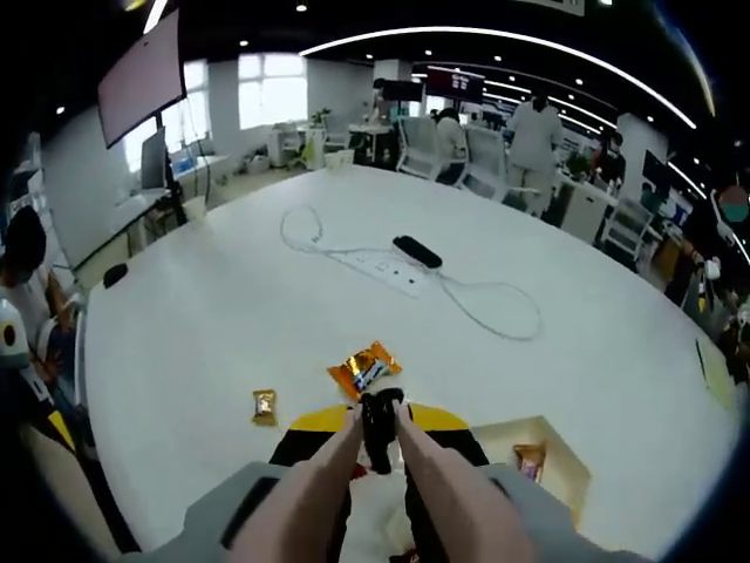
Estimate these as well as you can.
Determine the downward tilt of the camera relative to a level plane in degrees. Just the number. 40
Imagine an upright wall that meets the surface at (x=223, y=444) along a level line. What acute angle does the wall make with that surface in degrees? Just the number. 90
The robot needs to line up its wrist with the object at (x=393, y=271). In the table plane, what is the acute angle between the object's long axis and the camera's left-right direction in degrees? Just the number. 35
